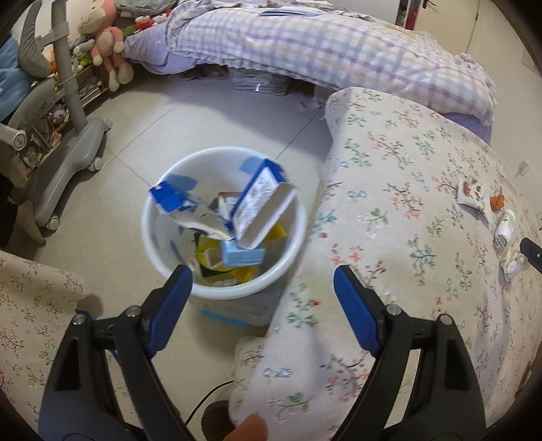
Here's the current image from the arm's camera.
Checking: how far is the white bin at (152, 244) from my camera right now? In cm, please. 19.9
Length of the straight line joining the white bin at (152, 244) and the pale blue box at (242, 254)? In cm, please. 10.4
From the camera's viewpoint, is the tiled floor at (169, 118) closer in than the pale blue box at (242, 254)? No.
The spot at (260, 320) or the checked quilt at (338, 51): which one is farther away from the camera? checked quilt at (338, 51)
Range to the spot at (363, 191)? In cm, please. 21.9
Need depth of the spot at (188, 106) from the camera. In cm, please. 82.3
